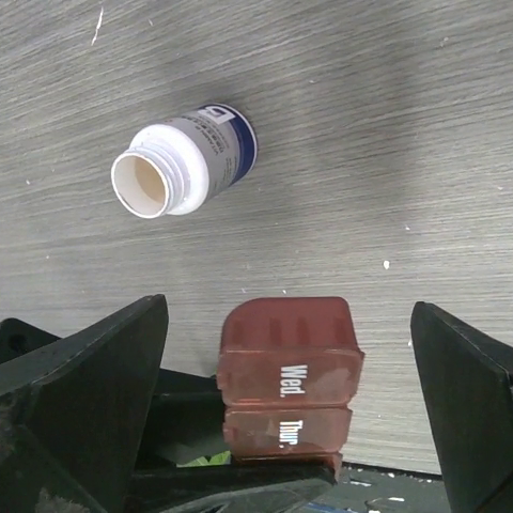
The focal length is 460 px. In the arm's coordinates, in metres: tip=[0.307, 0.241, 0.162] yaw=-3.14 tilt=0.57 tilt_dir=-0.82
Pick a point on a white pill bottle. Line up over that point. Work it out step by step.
White pill bottle: at (189, 155)
Where the gripper would land: (284, 310)
Offset right in the picture ≈ -0.090 m
Offset up in the picture ≈ 0.022 m
Picture right, in the arm's axes = (cos(yaw), sin(yaw)) = (cos(-3.14), sin(-3.14)) = (-1.000, -0.002)
Picture up, in the arm's axes = (-sin(yaw), cos(yaw)) = (0.002, -1.000)
Move = offset right × picture right + offset up × picture up = -0.090 × (-1.000, -0.002) + 0.022 × (0.002, -1.000) = (0.090, -0.022) m
Goal = tip + move = (0.307, 0.241) + (0.090, -0.022) = (0.397, 0.219) m
Distance to move = √(0.090² + (-0.022)²) = 0.093 m
Already lined up (within 0.02 m)? 0.093 ≥ 0.02, so no
